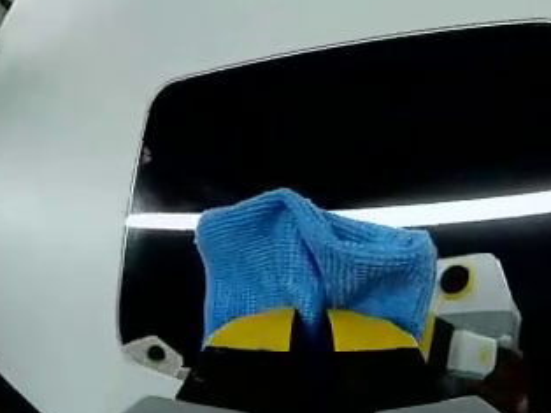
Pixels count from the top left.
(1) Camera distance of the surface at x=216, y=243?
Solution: 5.2 in
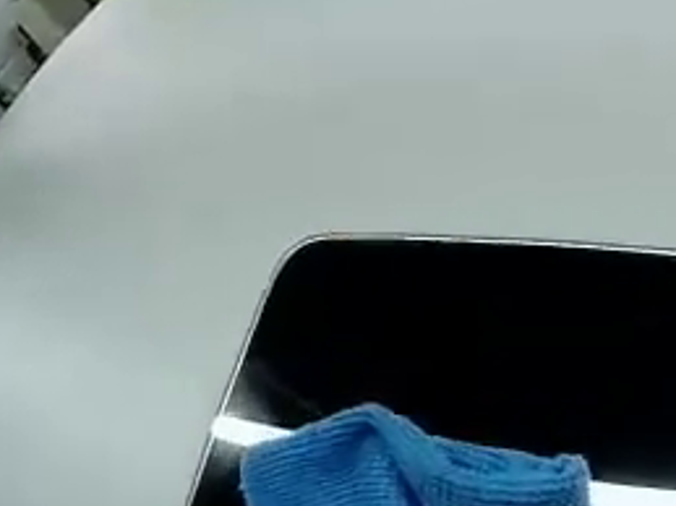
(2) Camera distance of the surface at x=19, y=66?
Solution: 159.1 in
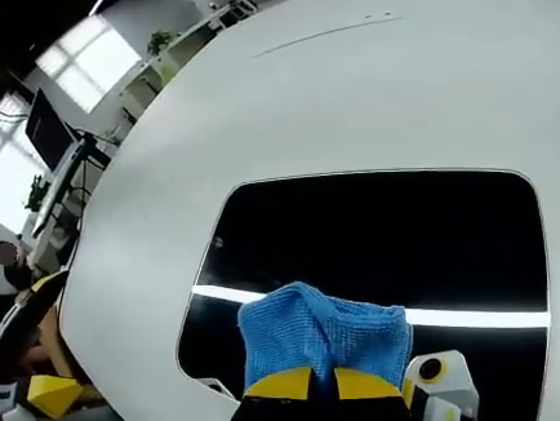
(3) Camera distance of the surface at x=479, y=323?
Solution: 3.6 in
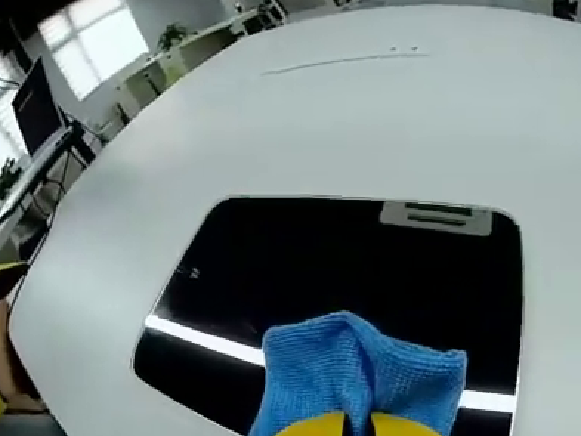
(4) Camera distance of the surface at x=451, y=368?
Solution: 3.5 in
